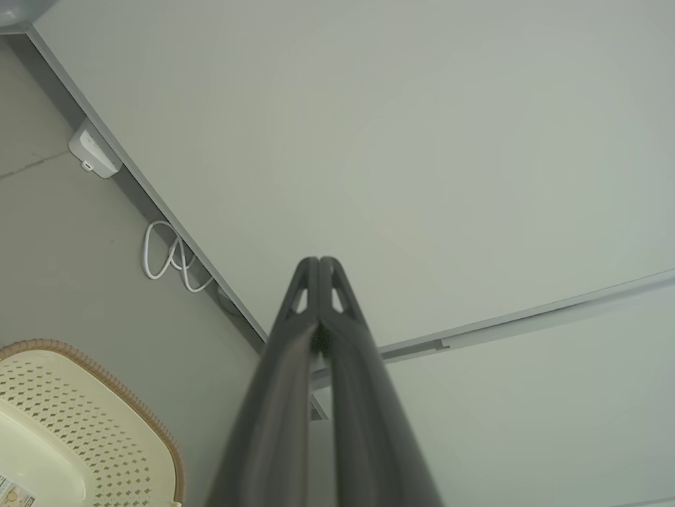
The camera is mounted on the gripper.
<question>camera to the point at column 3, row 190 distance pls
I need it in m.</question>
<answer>~0.488 metres</answer>
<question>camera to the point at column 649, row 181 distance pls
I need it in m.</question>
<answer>~0.634 metres</answer>
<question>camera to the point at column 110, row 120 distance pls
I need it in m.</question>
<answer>~0.606 metres</answer>
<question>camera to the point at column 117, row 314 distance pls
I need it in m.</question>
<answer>~0.608 metres</answer>
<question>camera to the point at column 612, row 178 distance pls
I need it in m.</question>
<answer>~0.636 metres</answer>
